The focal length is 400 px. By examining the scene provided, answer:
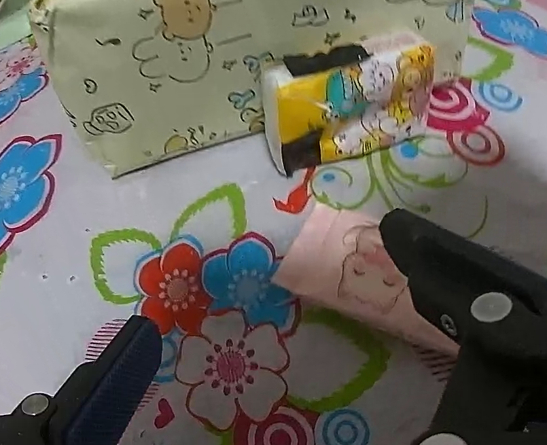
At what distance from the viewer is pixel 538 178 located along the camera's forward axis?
0.529 feet

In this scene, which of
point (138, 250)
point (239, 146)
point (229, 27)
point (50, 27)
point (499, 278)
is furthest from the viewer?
point (239, 146)

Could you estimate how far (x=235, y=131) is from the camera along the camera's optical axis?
7.43 inches

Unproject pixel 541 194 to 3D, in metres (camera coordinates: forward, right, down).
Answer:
(0.156, 0.123, -0.012)

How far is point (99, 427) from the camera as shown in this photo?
0.078 metres

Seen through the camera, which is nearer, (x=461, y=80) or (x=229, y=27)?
(x=229, y=27)

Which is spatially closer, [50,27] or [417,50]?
[50,27]

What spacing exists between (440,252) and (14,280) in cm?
18.8

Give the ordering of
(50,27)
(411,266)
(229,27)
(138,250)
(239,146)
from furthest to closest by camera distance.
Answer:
(239,146)
(138,250)
(229,27)
(50,27)
(411,266)

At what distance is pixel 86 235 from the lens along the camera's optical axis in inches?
6.97

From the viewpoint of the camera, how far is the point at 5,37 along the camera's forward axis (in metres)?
0.346

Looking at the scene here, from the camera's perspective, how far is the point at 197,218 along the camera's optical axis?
173 mm

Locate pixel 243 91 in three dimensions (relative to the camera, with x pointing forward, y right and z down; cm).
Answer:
(16.9, -1.4, -5.6)

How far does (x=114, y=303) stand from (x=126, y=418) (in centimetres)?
7.3

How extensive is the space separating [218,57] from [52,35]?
6.7 centimetres

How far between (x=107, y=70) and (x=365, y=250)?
0.119 metres

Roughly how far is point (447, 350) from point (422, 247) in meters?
0.063

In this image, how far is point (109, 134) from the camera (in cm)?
16.7

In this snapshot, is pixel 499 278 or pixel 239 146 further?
pixel 239 146

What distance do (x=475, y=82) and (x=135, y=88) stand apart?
0.604 feet

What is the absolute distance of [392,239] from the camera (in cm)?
9.4

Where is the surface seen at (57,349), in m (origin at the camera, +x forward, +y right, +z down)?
(0.146, -0.092, 0.053)

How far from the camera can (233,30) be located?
0.461 ft
